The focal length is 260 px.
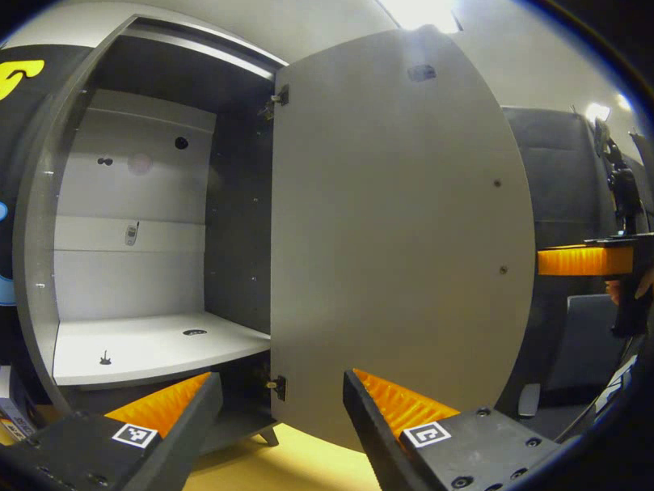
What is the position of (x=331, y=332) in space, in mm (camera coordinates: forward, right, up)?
(333, 10, -132)

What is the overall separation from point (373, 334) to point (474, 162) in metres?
0.254

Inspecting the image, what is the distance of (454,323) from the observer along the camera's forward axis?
0.245m

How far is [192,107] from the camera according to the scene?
1.728ft

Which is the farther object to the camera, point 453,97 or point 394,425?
point 453,97

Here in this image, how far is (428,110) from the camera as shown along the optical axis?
0.850 ft

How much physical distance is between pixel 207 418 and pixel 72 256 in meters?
0.489

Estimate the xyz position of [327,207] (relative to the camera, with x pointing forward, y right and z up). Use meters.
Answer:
(0.346, 0.002, 0.058)

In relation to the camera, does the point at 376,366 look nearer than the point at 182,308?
Yes

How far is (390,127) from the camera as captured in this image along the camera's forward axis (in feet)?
0.953

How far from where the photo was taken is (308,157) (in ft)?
1.200

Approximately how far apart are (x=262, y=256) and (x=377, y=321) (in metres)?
0.232

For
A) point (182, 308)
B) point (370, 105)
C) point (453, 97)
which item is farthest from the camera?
point (182, 308)

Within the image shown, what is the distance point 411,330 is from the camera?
0.272 metres

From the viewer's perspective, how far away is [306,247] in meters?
0.364

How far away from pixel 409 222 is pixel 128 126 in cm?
61.5

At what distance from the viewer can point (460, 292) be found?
0.245 m

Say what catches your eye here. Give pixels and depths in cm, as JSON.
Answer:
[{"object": "cabinet shelf", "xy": [145, 350], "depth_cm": 27.5}]
